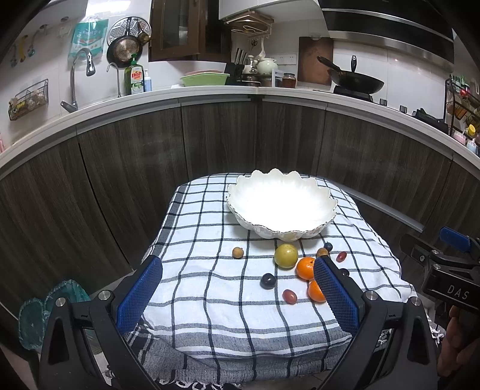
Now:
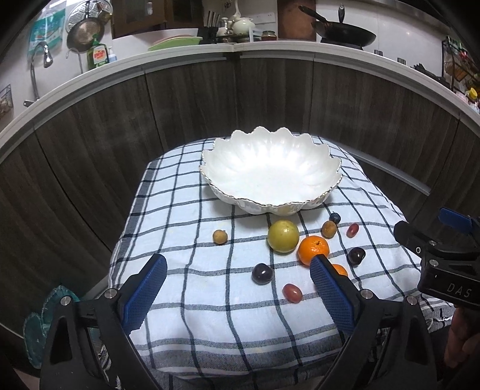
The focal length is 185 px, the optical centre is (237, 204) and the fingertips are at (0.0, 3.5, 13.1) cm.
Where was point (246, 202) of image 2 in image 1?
[261, 228]
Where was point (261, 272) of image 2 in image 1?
[267, 279]
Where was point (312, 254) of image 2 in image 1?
[307, 269]
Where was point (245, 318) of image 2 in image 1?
[253, 311]
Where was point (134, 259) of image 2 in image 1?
[165, 262]
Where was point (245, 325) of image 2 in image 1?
[253, 317]
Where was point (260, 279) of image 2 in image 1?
[266, 284]
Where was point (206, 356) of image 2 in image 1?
[220, 338]
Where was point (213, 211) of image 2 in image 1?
[233, 234]
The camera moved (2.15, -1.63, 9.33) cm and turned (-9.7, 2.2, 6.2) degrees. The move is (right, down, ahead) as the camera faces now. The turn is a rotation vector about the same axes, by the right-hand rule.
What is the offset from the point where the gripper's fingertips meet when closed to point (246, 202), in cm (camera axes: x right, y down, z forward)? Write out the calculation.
Match in image 1: (261, 228)
Lens distortion: small
Without the rotation = (261, 228) rotated by (9.7, -2.2, -6.2) degrees = (254, 194)
Disparity in x = 254 - 246 = 8 px, too small to triangulate
Depth: about 26.1 cm
Right of the camera = (x - centre x) * depth / focal length = (246 - 237) * 26.1 / 185 = 1.3 cm
Down from the camera = (y - centre y) * depth / focal length = (202 - 204) * 26.1 / 185 = -0.3 cm
Offset = (right, down, depth) - fingertips = (1.3, -0.3, 26.1) - (0.0, 3.5, 13.1) = (1.3, -3.8, 13.0) cm
Between the fingers? no
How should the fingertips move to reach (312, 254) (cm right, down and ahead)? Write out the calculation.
Match in image 1: (307, 269)
Lens distortion: too large to triangulate
Depth: about 22.8 cm
Right of the camera: about 10.2 cm
Down from the camera: about 6.8 cm
Offset = (right, down, depth) - fingertips = (10.2, 6.8, 22.8) - (0.0, 3.5, 13.1) = (10.2, 3.3, 9.7) cm
Between the fingers? no
